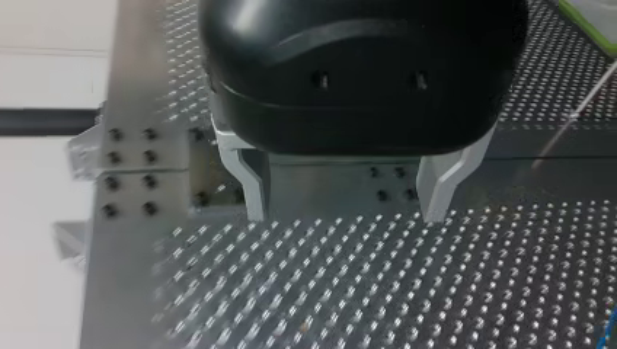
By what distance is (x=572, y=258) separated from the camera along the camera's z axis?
1.398 feet

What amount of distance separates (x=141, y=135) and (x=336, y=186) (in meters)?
0.192

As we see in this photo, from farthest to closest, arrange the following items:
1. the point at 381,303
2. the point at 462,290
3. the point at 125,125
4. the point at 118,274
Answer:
the point at 125,125 > the point at 462,290 > the point at 381,303 > the point at 118,274

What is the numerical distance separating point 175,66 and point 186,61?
16 mm

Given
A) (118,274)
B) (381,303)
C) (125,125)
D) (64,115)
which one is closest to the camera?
(118,274)

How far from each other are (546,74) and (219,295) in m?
0.600

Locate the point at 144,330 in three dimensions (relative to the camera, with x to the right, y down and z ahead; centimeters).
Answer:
(-11.5, 9.7, 30.1)

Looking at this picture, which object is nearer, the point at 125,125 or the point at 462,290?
the point at 462,290

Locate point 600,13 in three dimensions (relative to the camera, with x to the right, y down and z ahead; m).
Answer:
(0.598, -0.364, 0.920)

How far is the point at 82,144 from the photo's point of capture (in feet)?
1.390

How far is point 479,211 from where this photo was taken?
445 millimetres

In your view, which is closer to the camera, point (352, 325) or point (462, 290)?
point (352, 325)

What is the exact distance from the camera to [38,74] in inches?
19.46

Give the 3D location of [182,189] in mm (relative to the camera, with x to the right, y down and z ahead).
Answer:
(-115, 1, 388)

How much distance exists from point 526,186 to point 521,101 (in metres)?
0.176

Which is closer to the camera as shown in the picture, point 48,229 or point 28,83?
point 48,229

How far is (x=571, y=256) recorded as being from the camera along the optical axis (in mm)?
427

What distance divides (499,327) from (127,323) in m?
0.284

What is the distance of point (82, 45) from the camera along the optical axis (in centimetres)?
54.0

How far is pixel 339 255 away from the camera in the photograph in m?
0.375

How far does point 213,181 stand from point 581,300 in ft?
1.130

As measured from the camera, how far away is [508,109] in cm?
58.5

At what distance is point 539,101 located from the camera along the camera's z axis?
2.016 ft
